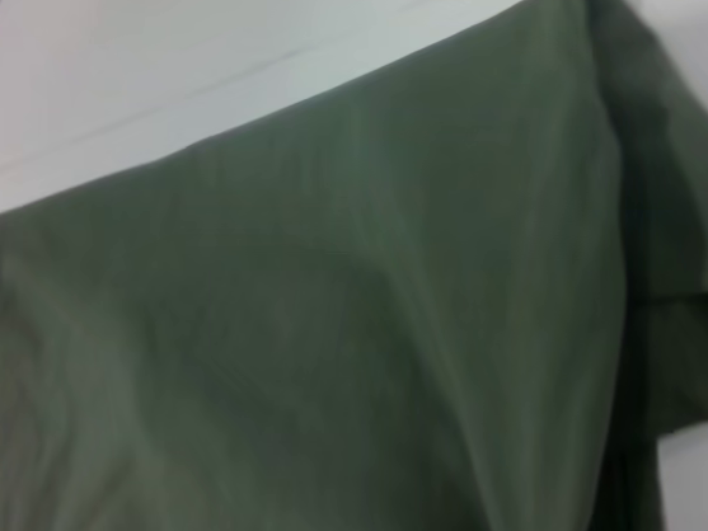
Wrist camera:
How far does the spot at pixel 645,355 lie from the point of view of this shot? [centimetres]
22.3 centimetres
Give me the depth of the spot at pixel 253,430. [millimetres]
292 millimetres
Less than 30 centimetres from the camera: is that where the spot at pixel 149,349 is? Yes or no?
no
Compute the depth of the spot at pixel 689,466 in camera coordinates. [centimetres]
20.6 centimetres
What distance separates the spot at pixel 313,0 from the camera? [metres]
0.467 metres
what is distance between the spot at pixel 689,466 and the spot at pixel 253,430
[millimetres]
153 millimetres
